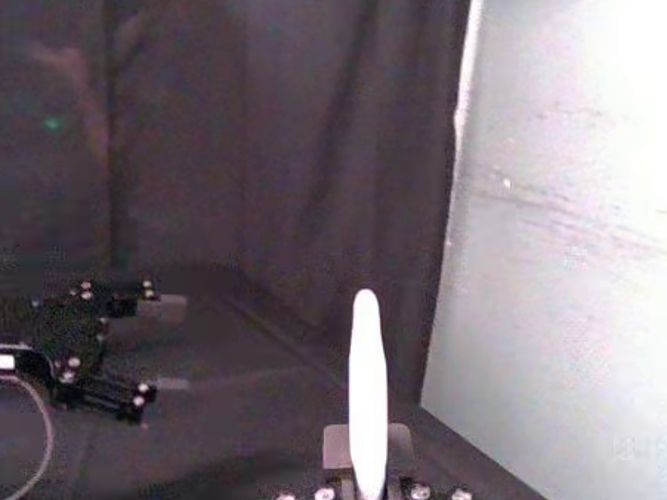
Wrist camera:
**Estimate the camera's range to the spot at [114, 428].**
about 46.5 centimeters

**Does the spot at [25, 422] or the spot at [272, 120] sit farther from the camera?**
the spot at [272, 120]

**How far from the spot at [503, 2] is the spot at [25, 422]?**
about 76.0 centimeters

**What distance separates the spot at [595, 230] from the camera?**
about 71.7 centimeters

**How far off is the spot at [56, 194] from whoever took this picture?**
about 75.2 centimeters

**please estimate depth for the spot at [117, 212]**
about 79.6 centimeters

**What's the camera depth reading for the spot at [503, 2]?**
about 79.9 centimeters

